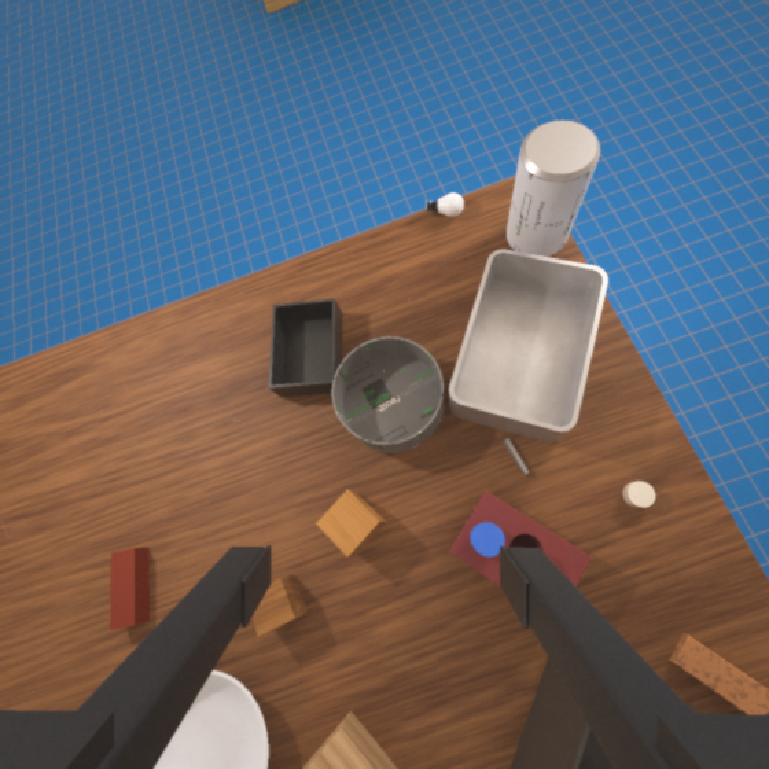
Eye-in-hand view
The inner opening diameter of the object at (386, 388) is 10.3cm.
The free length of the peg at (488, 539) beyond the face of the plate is 3.8cm.
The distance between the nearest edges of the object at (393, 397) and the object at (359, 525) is 4.6cm.
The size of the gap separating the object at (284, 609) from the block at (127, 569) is 11.5cm.
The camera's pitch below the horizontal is 70 deg.
